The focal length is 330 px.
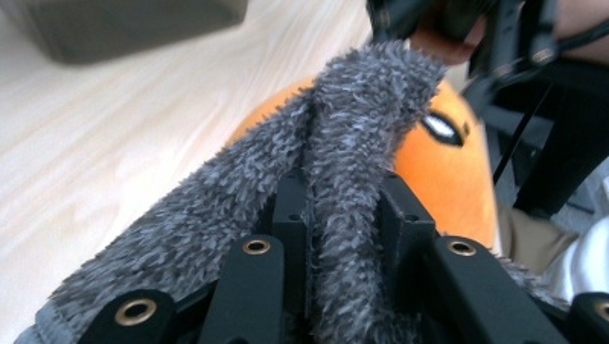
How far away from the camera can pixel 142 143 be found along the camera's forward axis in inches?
9.00

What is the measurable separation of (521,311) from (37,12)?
312 millimetres

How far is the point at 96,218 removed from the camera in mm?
187

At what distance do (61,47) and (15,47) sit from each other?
53 millimetres

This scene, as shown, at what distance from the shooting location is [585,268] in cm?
29.8

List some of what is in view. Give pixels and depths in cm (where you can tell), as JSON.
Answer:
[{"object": "cloth", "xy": [349, 206], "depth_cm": 8.1}, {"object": "ball", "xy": [445, 172]}]

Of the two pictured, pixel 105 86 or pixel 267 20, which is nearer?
pixel 105 86

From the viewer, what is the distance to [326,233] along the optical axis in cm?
7.9

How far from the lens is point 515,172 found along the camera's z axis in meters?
1.289

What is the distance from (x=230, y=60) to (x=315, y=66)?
0.275ft

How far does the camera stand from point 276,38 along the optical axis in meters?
0.357

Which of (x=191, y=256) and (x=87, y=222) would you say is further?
(x=87, y=222)

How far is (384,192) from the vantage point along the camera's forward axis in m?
0.085

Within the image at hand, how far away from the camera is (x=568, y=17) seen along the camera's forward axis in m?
0.303

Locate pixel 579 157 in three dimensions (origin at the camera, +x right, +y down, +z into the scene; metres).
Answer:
(0.362, -0.019, 0.426)

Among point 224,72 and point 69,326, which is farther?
point 224,72

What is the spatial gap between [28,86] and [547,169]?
0.589m

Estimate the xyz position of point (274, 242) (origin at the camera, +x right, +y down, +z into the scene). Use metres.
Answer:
(-0.006, 0.015, 0.069)
